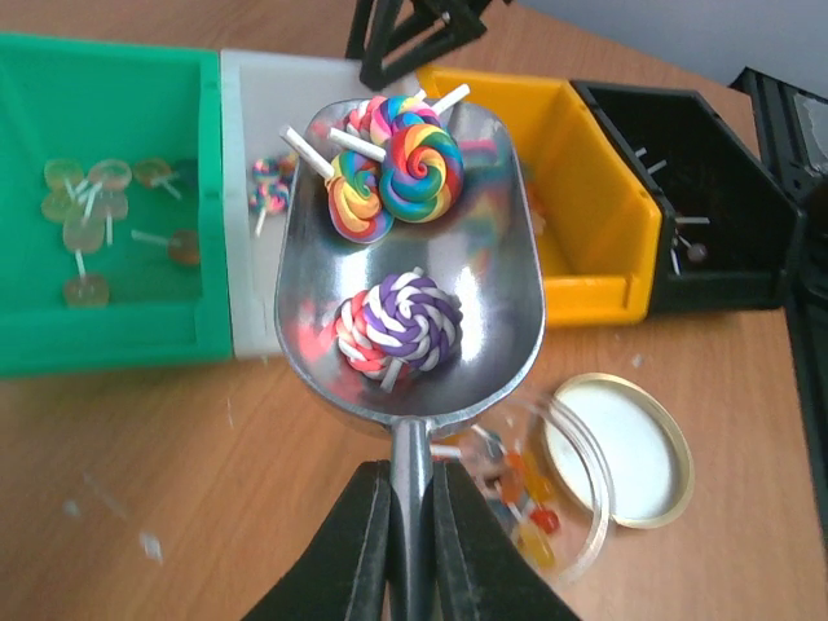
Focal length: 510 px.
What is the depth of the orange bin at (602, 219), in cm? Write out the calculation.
Physical size ≈ 19.0 cm
Opposite edges: (501, 74), (632, 322)
Size in the image = √((632 − 501)² + (322 − 74)²) = 280 px
Distance from the camera = focal length × physical size ÷ size in the image = 510 × 19.0 ÷ 280 = 34.6 cm
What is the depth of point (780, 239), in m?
0.346
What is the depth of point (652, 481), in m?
0.279
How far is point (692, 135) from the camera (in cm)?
41.2
